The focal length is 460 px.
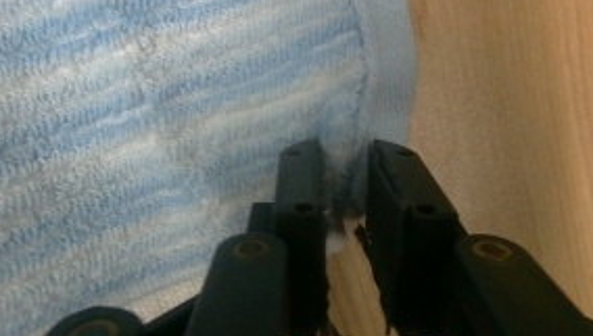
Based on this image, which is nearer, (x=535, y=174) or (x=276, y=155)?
(x=276, y=155)

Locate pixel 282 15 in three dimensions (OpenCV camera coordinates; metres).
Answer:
(-0.003, -0.033, 0.099)

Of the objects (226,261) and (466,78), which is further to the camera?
(466,78)

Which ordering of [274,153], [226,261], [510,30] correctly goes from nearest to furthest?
[226,261] → [274,153] → [510,30]

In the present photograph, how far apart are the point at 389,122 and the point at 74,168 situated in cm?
6.9

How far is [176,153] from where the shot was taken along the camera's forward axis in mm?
102

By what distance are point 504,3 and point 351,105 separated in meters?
0.05

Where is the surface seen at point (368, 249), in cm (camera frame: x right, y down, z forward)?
(1.6, 1.8, 10.0)

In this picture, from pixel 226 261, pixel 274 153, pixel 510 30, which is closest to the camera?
pixel 226 261

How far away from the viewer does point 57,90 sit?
0.09 metres

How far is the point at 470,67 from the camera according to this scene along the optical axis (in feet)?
0.37

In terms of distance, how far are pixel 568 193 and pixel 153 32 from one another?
0.387ft

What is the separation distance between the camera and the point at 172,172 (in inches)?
4.05

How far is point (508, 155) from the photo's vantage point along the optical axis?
12.1cm

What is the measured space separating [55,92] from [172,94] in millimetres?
24

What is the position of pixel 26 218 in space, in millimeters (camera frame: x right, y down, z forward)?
(-60, 11, 100)

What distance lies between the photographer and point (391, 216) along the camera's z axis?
3.16 inches

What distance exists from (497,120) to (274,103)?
0.06 metres

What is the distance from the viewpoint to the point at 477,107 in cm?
11.5

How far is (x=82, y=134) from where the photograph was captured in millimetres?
97

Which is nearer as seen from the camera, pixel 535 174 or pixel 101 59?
pixel 101 59

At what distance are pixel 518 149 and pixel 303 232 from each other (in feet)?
0.25

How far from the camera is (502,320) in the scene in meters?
0.06
